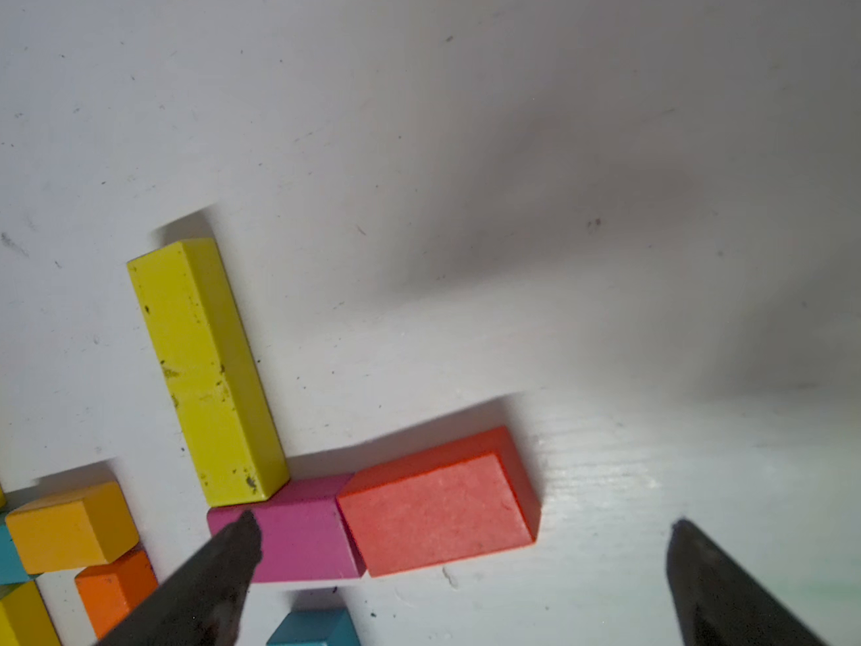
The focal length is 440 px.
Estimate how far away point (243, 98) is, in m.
0.14
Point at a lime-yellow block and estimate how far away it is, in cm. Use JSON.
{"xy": [181, 277], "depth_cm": 14.8}
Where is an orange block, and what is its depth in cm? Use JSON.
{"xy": [115, 587], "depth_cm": 18.9}
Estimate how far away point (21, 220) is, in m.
0.19
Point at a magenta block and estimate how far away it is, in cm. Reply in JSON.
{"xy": [308, 544], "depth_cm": 15.1}
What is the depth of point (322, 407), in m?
0.16
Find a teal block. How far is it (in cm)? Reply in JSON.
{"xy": [313, 645], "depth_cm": 15.9}
